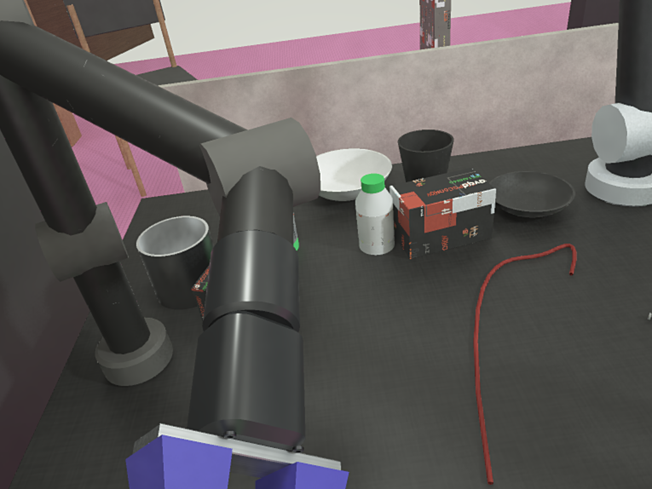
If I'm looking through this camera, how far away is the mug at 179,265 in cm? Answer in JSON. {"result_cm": 59.7}
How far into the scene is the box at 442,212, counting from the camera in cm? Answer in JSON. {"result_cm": 63.8}
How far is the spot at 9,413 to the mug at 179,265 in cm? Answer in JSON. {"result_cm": 30.5}
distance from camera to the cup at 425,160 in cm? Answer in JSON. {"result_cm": 74.6}
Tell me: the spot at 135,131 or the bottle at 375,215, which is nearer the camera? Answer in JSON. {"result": "spot at 135,131"}
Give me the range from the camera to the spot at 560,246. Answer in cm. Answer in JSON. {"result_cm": 64.5}
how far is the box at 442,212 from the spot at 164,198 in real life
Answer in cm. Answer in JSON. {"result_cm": 49.9}
